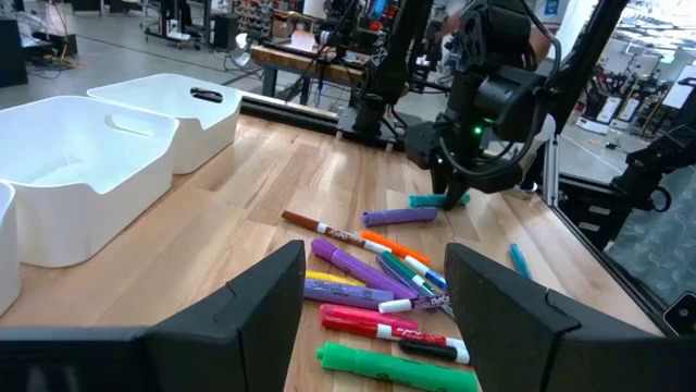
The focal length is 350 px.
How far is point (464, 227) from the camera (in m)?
0.51
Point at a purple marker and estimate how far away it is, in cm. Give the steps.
Position in the image: (349, 265)
Edge pixels: (311, 243), (407, 298)
Size in the image = √((407 − 311)² + (298 − 243)²) = 111 px
Physical size ≈ 11.4 cm
Distance from the camera = focal length × physical size ÷ size in the image = 350 × 11.4 ÷ 111 = 35.9 cm
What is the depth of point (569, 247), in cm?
52.4
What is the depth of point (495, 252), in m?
0.47
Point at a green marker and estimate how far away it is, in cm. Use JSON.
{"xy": [419, 375], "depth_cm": 25.4}
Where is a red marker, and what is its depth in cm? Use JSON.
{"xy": [363, 328], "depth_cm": 28.9}
